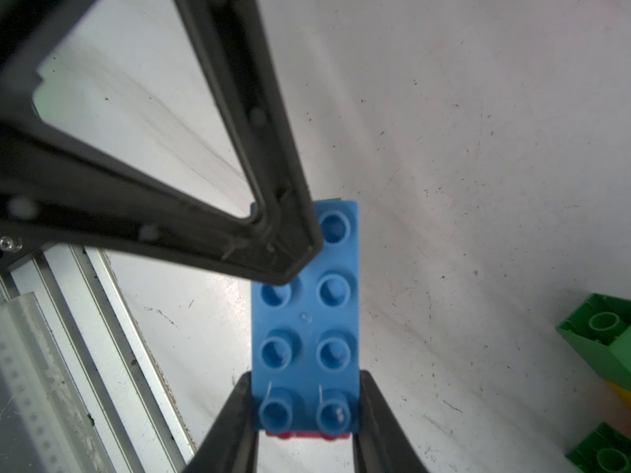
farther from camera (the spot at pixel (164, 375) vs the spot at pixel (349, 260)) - The spot at pixel (164, 375).
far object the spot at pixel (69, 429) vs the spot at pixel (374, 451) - The spot at pixel (69, 429).
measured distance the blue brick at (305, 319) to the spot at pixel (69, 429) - 22.9 centimeters.
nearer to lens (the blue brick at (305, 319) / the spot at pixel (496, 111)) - The blue brick at (305, 319).
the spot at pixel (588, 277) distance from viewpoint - 17.4 centimeters.
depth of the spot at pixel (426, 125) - 17.7 centimeters.
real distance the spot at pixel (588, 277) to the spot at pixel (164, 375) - 28.5 centimeters.
